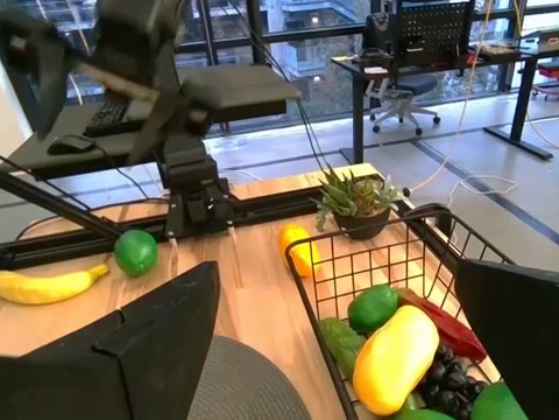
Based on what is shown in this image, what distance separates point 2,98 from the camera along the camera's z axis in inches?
122.77

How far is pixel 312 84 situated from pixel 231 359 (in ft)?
11.332

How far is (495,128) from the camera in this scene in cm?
336.0

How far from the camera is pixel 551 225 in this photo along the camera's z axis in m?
2.033

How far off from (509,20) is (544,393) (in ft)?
14.768

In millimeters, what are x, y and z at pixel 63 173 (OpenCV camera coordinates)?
(-536, -91, 970)

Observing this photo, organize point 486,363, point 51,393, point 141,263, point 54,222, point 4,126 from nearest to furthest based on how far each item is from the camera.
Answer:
point 51,393 < point 486,363 < point 141,263 < point 54,222 < point 4,126

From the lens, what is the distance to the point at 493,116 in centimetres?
362.7

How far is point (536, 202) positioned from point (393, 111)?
163.1 centimetres

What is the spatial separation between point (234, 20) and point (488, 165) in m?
2.413

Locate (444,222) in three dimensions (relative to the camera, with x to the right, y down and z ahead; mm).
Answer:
(278, 21, 616)

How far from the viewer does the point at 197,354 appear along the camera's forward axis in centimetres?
8.9

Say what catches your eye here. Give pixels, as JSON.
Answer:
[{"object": "dark red chilli", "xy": [443, 327]}]

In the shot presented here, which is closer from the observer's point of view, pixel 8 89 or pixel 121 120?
pixel 121 120

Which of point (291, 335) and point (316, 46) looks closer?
point (291, 335)

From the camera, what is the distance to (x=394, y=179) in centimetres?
272.3

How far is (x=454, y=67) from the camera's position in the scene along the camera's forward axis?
7.314 ft

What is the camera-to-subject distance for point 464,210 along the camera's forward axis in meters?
2.273
